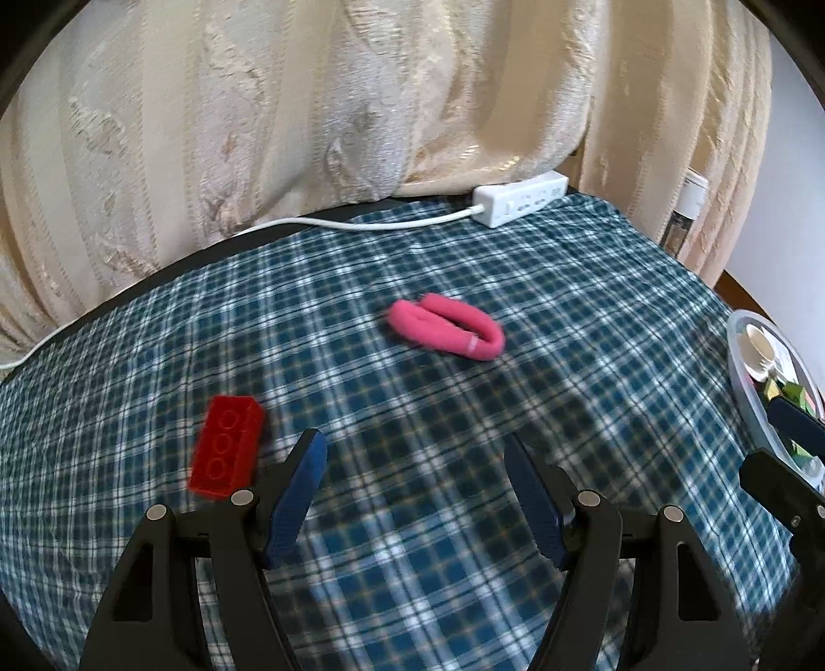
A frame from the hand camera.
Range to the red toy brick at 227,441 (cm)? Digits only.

16

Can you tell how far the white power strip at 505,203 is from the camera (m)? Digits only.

0.33

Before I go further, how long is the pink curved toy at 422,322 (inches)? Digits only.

3

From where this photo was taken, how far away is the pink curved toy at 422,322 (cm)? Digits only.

21

